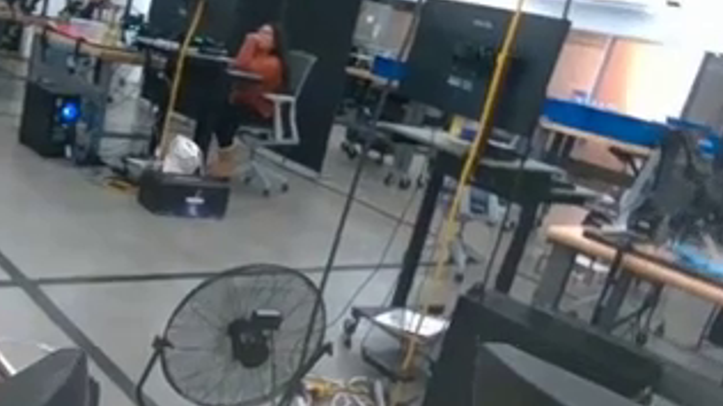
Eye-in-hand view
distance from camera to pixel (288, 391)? 2.36m
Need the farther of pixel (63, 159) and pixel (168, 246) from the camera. pixel (63, 159)
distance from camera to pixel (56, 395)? 0.08m
